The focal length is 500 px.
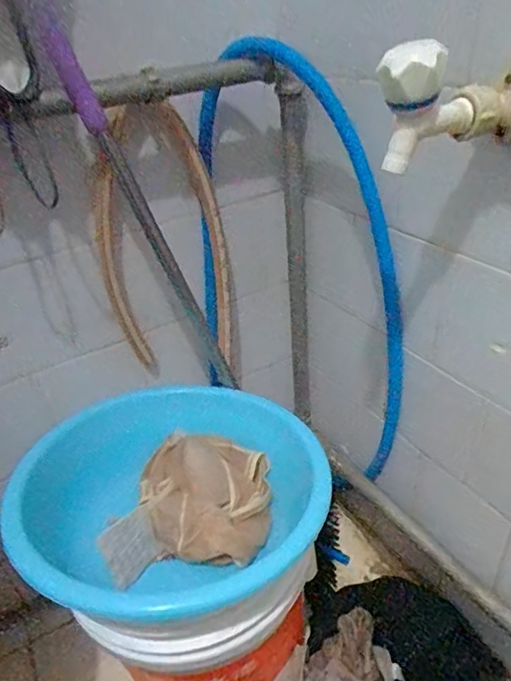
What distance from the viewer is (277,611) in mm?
529

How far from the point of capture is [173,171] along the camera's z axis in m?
0.653

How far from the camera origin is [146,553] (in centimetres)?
55.7

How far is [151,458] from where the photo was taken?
66.1cm

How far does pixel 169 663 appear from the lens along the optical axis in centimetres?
50.7

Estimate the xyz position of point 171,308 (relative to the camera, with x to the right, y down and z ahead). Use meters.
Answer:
(-0.123, -0.046, 0.737)

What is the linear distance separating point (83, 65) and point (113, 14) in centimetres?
5.8

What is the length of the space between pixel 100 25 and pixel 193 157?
7.39 inches

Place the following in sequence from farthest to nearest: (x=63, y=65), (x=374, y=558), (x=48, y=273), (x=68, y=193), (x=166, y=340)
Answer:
(x=374, y=558), (x=166, y=340), (x=48, y=273), (x=68, y=193), (x=63, y=65)

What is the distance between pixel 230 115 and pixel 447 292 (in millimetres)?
364

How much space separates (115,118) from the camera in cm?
55.6

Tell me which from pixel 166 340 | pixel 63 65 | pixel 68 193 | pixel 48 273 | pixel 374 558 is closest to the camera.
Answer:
pixel 63 65

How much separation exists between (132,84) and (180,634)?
56.9 cm

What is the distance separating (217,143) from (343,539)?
2.345 ft

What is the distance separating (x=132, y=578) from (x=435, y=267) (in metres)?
0.480

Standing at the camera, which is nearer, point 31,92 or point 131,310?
point 31,92

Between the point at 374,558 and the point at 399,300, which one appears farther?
the point at 374,558

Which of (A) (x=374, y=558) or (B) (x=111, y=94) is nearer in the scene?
(B) (x=111, y=94)

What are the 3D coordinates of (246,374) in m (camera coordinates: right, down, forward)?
(-0.016, 0.063, 0.898)

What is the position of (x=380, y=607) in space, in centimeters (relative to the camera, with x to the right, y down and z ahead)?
(19.3, 41.2, 75.6)

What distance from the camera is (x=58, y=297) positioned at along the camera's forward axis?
702mm

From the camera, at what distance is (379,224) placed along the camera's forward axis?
0.595 m

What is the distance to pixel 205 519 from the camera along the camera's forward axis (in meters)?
0.567
